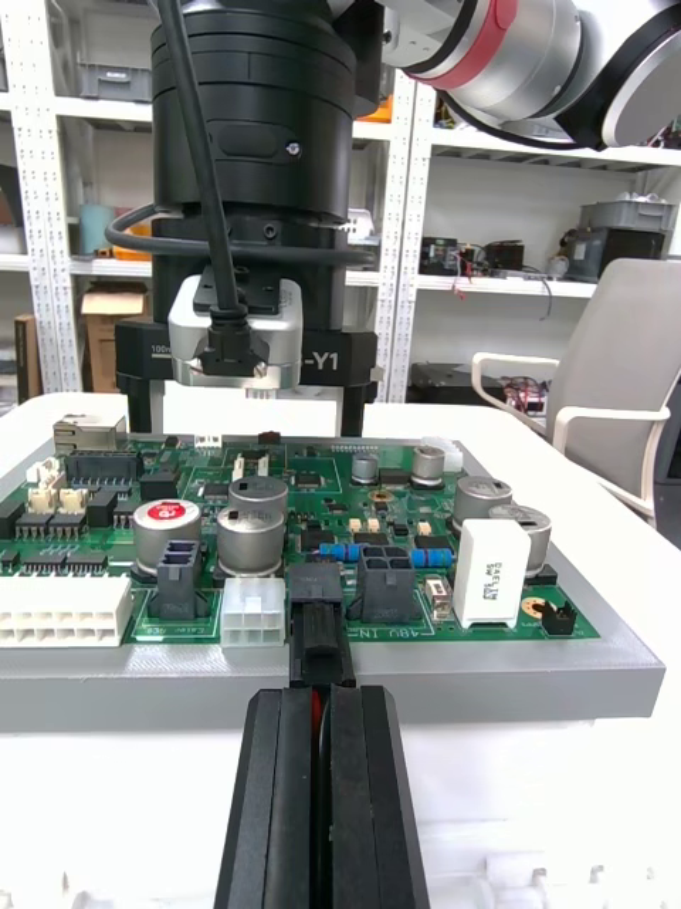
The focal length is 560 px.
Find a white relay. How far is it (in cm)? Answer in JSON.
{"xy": [490, 568], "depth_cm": 14.5}
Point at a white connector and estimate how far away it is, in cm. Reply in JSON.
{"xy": [256, 614], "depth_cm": 13.5}
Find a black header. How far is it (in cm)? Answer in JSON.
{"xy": [317, 585], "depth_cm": 14.1}
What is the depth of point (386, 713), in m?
0.099
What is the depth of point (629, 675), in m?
0.137
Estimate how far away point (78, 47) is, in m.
2.114
